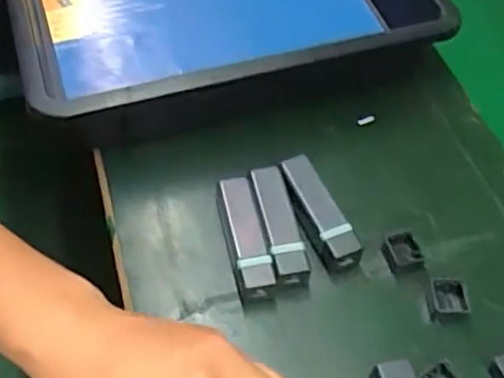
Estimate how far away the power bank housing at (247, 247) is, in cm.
48.6
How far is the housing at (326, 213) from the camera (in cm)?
49.9
